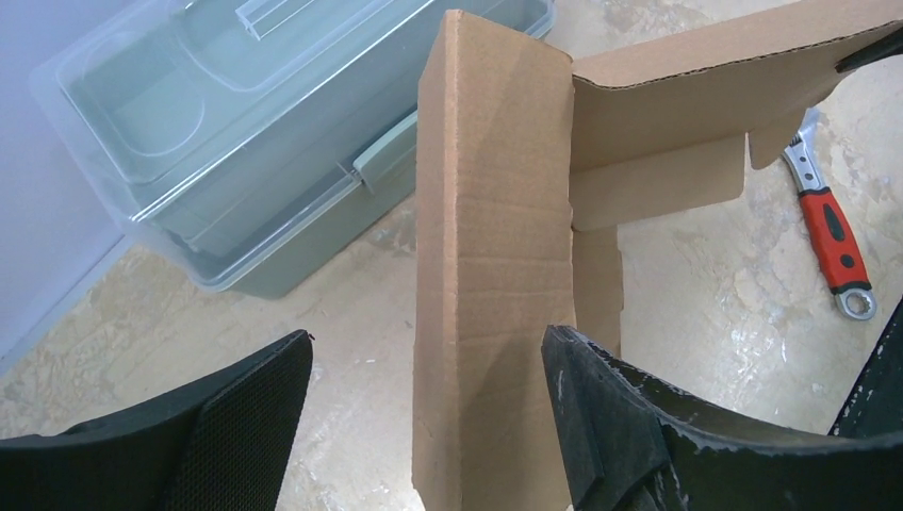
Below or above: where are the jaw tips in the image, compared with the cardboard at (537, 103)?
below
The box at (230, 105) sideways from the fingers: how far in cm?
left: 15.2
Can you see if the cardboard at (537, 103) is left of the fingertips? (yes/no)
no
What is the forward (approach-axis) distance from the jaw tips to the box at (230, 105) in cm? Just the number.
21.4
